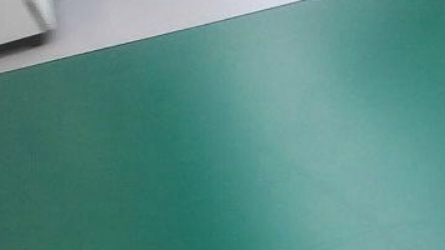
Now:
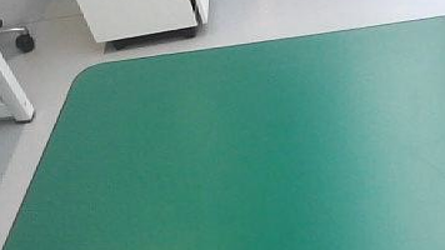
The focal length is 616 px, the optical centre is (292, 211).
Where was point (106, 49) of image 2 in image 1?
out of view
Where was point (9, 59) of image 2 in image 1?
out of view
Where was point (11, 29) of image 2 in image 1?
out of view
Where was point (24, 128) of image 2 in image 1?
out of view
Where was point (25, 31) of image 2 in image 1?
out of view
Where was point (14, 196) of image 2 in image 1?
out of view
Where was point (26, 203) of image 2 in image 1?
out of view
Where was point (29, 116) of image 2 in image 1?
out of view
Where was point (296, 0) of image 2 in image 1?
out of view
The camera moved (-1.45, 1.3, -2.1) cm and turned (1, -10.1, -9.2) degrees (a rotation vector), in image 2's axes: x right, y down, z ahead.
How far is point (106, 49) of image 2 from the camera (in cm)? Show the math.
Same point in image 1: out of view, so can't triangulate
Depth ~ 247.0 cm
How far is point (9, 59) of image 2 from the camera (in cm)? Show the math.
Same point in image 1: out of view, so can't triangulate
Depth ~ 254.4 cm
